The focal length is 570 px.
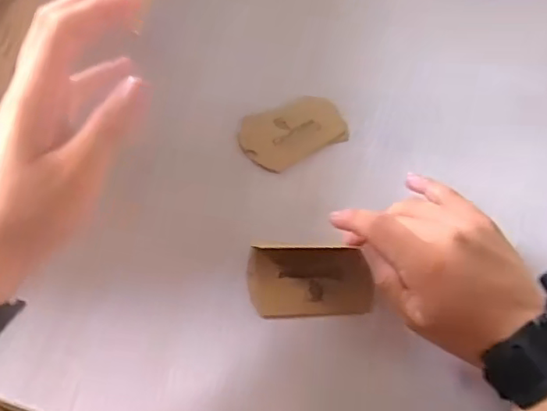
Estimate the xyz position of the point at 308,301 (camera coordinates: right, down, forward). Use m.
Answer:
(0.026, 0.071, 0.430)

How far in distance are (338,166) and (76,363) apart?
259 mm

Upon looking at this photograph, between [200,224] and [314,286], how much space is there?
0.362 ft

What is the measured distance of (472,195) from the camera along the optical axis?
1.635ft

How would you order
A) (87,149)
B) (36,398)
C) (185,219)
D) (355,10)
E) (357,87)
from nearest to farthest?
(87,149)
(36,398)
(185,219)
(357,87)
(355,10)

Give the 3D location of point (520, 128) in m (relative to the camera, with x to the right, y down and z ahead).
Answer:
(0.237, -0.074, 0.550)

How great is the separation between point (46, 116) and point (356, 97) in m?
0.35

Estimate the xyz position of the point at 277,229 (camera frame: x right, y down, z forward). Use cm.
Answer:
(0.3, 1.9, 47.1)

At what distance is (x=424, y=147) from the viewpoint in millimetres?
522

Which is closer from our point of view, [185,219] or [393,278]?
[393,278]

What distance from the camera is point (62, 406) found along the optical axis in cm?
37.8

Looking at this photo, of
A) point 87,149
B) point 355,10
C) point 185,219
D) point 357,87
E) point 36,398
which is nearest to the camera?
point 87,149

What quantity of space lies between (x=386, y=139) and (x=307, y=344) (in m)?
0.21

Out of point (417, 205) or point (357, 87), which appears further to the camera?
point (357, 87)

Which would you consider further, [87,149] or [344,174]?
[344,174]

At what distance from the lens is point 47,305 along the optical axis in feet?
1.37

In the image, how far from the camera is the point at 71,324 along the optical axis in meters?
0.41

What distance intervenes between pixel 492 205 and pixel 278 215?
18.6cm

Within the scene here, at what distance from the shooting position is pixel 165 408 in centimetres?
38.4

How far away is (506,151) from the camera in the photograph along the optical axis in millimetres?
533

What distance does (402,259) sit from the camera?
0.37 m

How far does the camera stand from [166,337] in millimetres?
417

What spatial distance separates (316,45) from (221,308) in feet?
1.03
